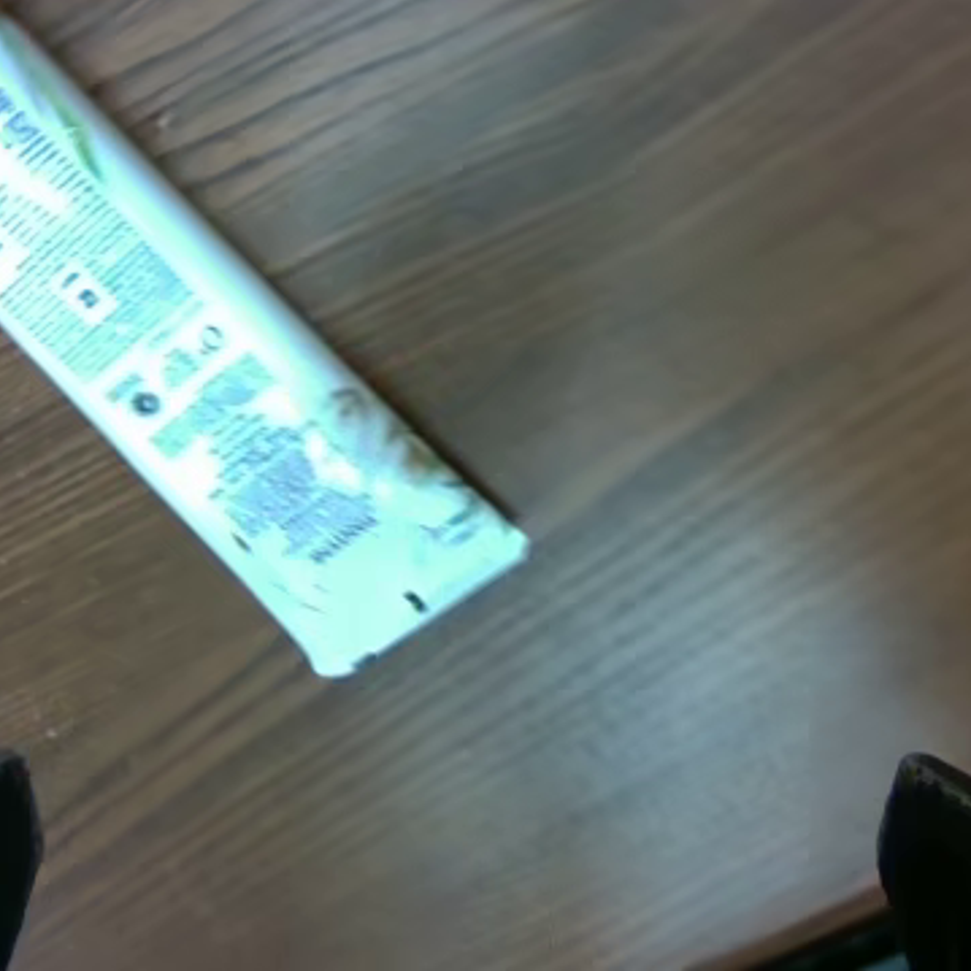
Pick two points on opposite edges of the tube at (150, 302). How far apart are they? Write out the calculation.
True span ≈ 5.4 cm
Opposite edges: (63, 390), (218, 235)
Apparent span = √((218 - 63)² + (390 - 235)²) = 219 px
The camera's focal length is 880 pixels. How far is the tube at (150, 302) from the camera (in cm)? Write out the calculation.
Distance from the camera = focal length · true span / apparent span = 880 · 5.4 / 219 = 21.7 cm
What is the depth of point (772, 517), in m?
0.270
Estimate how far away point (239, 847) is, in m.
0.298
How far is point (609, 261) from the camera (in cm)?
24.4
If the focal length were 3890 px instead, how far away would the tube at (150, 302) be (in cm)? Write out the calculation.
Distance from the camera = focal length · true span / apparent span = 3890 · 5.4 / 219 = 95.9 cm
